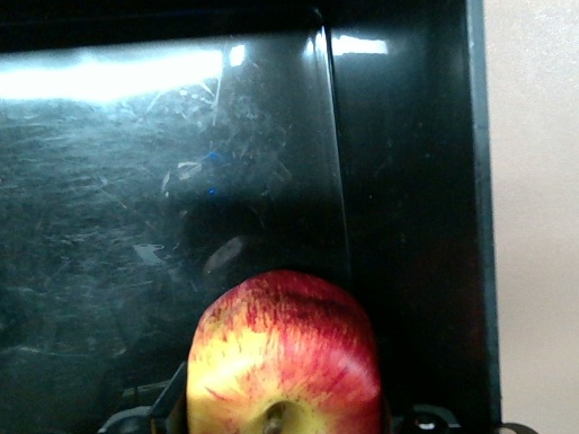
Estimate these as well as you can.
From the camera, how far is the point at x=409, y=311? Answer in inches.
Its depth is about 5.7 in.
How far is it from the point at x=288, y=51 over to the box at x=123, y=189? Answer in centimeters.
I'd say 8.6 cm.
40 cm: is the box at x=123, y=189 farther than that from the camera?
no
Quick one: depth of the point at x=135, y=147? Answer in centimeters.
The camera is 17.5 cm from the point at x=135, y=147.
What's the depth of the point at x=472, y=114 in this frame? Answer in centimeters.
I'd estimate 9.5 cm.
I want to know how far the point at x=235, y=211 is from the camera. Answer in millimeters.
Looks like 185 mm.
